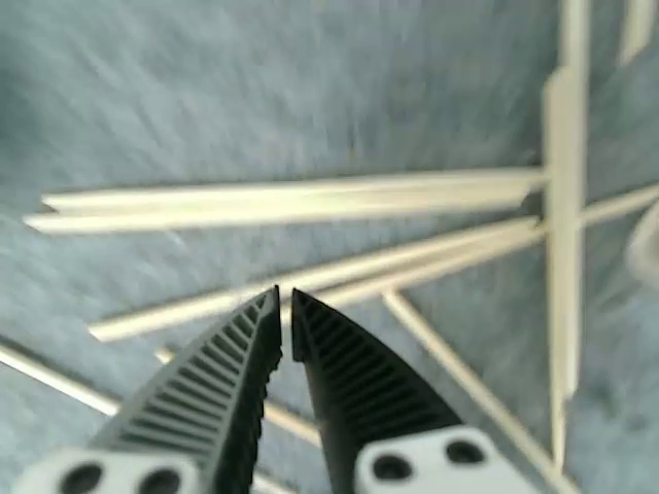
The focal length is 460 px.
Estimate the distance between the camera and point <505, 30>.
Options: 11.5 inches | 6.4 inches

6.4 inches

How far apart are point <579, 232> and point <46, 432> in real space, point to point?
Options: 10.3 inches | 21.9 inches | 15.0 inches

10.3 inches

What's the distance to point <46, 432> from the camera position?
Options: 5.2 inches | 8.9 inches

8.9 inches

